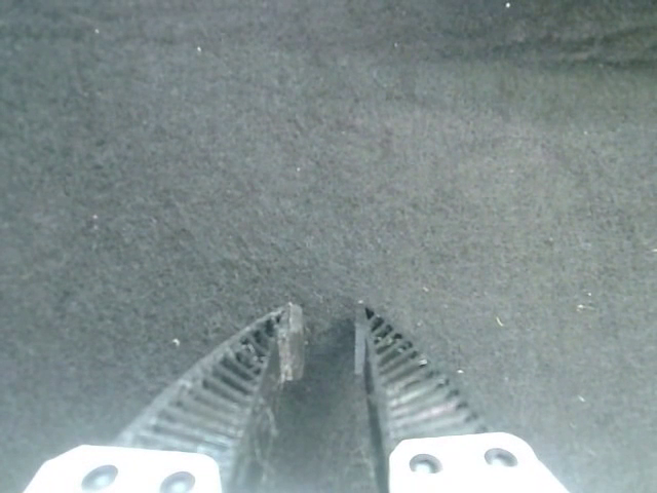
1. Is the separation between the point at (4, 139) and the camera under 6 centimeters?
no
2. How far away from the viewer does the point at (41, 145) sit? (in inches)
5.2
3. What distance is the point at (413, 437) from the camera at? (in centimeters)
8.6
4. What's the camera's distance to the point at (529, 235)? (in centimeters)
13.6
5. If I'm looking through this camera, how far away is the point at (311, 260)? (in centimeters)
13.3
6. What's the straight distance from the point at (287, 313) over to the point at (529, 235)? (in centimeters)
7.4
